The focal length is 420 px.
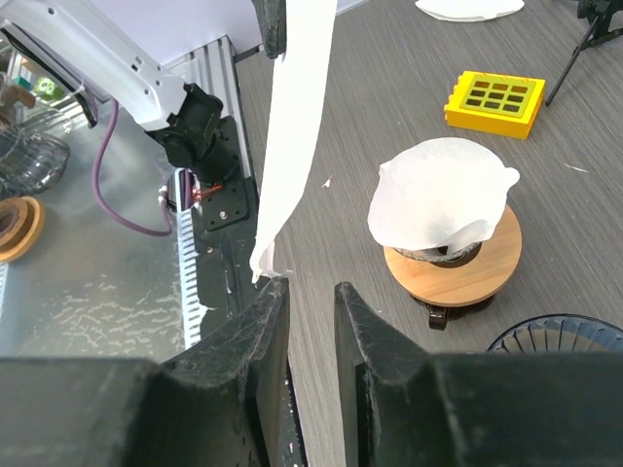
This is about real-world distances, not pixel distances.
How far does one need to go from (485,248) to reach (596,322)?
0.14 metres

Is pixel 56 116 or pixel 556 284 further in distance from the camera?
pixel 56 116

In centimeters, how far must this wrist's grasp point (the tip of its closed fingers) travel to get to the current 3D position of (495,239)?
26.8

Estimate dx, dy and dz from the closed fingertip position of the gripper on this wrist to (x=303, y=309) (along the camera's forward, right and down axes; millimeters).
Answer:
(353, -9, 71)

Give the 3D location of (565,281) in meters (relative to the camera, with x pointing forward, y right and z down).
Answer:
(0.416, 0.256, 0.049)

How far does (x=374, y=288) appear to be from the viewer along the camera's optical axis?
483 millimetres

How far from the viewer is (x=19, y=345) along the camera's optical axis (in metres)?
0.63

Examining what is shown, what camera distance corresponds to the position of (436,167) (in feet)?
1.08

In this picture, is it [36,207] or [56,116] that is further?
[56,116]

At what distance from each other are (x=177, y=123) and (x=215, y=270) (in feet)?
0.64

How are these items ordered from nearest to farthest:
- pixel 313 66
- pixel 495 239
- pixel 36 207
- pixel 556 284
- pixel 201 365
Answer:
pixel 201 365, pixel 313 66, pixel 495 239, pixel 556 284, pixel 36 207

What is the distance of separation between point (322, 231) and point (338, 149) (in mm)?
126

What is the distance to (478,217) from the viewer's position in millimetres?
296

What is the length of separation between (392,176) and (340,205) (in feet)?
0.68

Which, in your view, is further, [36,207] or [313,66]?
[36,207]

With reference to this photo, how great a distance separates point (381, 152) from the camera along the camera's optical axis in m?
0.56

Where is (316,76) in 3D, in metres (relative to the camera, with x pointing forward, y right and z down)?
(0.120, 0.002, -0.045)

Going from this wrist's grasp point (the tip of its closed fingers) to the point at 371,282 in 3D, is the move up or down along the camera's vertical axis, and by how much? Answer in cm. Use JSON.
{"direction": "down", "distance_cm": 3.7}

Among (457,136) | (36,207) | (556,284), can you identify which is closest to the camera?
(556,284)

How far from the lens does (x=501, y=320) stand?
0.42m

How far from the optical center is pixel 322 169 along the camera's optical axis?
0.58 meters

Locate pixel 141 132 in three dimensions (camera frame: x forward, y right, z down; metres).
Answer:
(0.757, -0.303, -0.180)

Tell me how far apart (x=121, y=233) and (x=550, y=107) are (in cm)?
62.7

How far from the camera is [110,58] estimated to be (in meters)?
0.44

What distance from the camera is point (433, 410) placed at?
3.7 cm

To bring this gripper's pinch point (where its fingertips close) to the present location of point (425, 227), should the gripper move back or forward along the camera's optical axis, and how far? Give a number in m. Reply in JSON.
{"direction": "forward", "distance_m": 0.169}

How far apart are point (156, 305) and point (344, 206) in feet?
0.95
